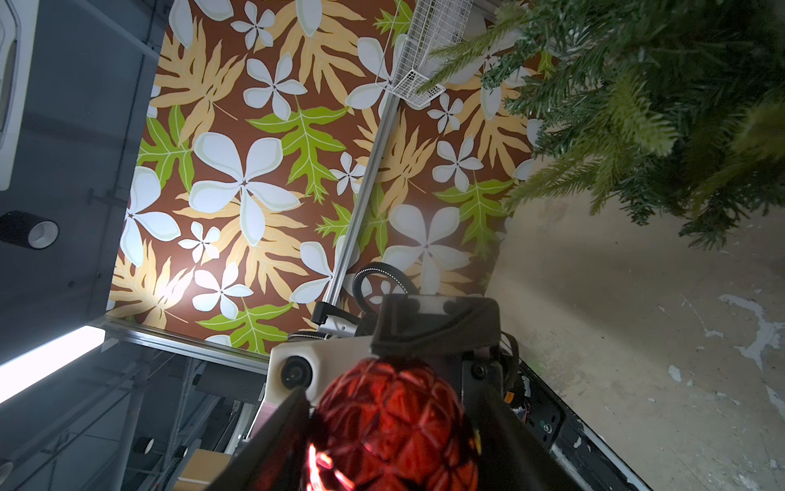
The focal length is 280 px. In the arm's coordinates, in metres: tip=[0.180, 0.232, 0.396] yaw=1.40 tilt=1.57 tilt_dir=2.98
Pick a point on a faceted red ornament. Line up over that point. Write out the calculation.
Faceted red ornament: pixel (391, 433)
Spot straight below the gripper: (392, 401)
Offset right in the picture ~ 0.014 m
Offset up in the picture ~ -0.019 m
Picture right, in the arm's axes = (cos(yaw), sin(yaw)) = (cos(1.40), sin(1.40)) = (0.170, 0.985)
Picture up, in the arm's axes = (-sin(yaw), cos(yaw)) = (-0.985, 0.170)
Move = offset right * picture right + offset up * picture up = 0.014 * (0.170, 0.985) + (-0.019) * (-0.985, 0.170) = (0.021, 0.011) m
Goal = tip + move = (0.180, 0.232) + (0.021, 0.011) = (0.201, 0.243) m
Length of the move = sqrt(0.021**2 + 0.011**2) = 0.024 m
Lined up before moving (within 0.02 m)? 0.024 >= 0.02, so no
